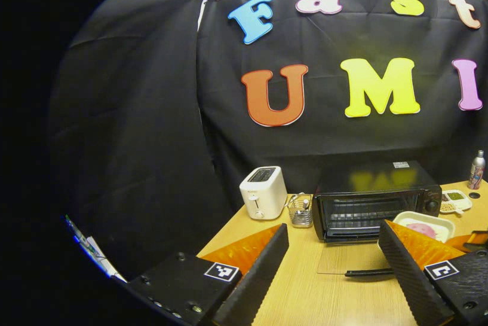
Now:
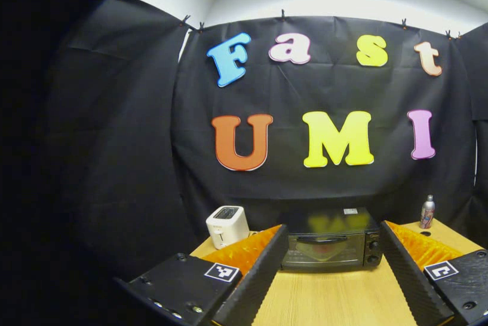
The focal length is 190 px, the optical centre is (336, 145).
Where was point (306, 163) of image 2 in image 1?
[347, 112]
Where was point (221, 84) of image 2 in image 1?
[247, 41]
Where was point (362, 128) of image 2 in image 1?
[405, 75]
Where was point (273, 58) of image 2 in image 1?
[301, 10]
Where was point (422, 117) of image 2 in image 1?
[467, 67]
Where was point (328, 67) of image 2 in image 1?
[362, 16]
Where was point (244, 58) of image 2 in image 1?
[269, 15]
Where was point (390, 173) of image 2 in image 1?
[438, 124]
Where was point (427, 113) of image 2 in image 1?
[472, 64]
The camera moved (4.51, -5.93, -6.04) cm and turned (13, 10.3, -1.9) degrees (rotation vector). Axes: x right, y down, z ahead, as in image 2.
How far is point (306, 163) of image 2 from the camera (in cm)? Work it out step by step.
Same point in image 1: (347, 112)
Lens distortion: too large to triangulate
Depth ~ 84.8 cm
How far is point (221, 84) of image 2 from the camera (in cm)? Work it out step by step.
Same point in image 1: (247, 41)
Lens distortion: too large to triangulate
Depth ~ 80.1 cm
